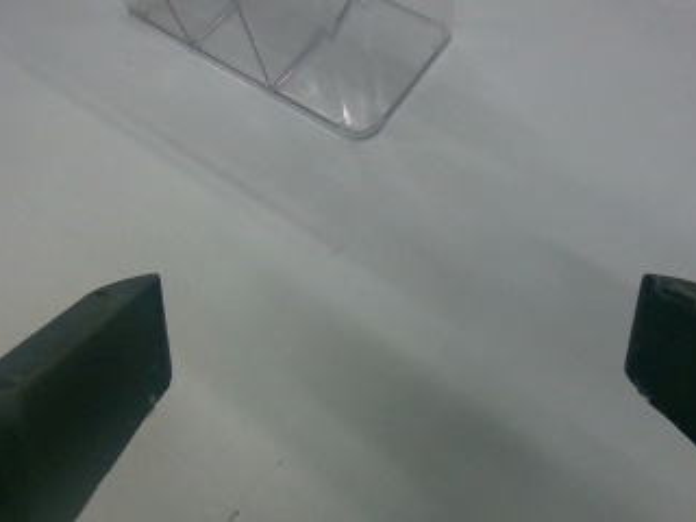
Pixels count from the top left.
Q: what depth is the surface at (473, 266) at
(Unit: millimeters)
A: Roughly 148 mm.
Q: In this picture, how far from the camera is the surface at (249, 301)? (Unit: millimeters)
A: Looks like 153 mm.
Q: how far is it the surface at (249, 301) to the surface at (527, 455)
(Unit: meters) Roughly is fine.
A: Just about 0.09 m.
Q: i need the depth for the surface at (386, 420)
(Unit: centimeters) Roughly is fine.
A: The depth is 14 cm.
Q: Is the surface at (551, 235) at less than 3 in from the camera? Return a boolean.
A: false
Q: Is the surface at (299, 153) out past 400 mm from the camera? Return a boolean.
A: false
